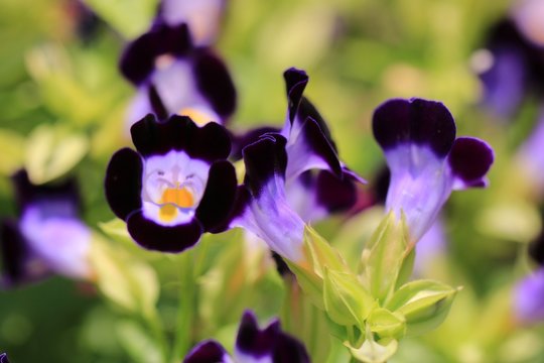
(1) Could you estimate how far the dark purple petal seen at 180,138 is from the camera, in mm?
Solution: 276 mm
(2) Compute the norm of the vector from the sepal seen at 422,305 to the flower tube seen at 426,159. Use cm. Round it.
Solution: 3 cm
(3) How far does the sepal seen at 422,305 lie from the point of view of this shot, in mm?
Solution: 275 mm
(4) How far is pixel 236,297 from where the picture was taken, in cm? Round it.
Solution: 32 cm
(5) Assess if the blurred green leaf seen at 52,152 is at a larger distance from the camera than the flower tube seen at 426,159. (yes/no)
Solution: yes
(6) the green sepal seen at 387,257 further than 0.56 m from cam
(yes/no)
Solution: no
